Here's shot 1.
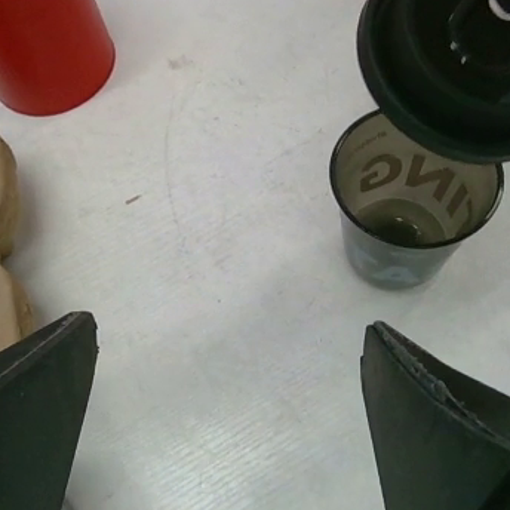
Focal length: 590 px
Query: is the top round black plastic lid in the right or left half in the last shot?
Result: right
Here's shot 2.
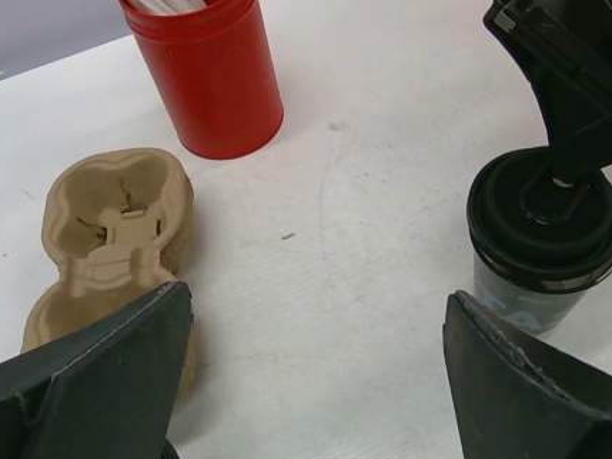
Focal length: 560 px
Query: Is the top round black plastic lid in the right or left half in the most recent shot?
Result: right
